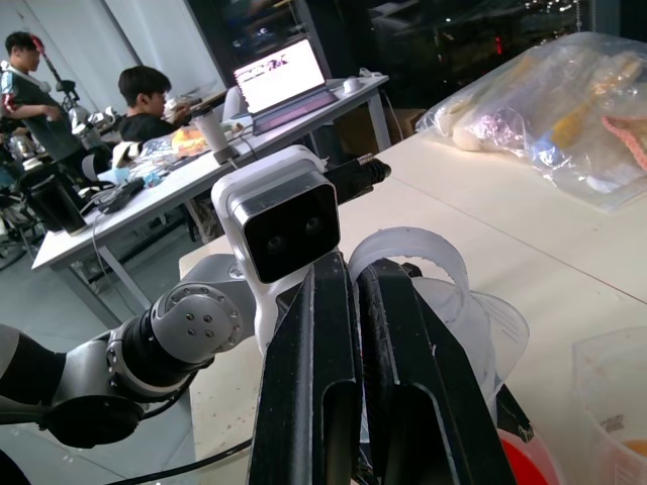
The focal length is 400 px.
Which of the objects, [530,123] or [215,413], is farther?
[530,123]

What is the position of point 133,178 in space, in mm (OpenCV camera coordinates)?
(-711, -242, 1529)

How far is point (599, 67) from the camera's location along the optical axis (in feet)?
1.915

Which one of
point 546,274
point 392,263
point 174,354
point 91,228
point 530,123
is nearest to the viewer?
point 392,263

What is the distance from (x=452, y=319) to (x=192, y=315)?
0.182 m

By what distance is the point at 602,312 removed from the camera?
1.093ft

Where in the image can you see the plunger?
[410, 255]

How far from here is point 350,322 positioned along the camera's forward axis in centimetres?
6.8

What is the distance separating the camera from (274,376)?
63 millimetres

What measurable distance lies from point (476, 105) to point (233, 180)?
0.617m

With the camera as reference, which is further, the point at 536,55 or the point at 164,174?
the point at 164,174

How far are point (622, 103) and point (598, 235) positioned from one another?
0.238 meters

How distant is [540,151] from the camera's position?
0.523 m

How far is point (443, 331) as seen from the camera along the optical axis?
70 millimetres

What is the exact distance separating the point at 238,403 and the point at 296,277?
0.929 ft

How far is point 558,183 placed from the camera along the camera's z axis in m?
0.489

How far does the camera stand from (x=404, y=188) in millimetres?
659

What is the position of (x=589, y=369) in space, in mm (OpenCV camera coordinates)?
(201, 95, 294)
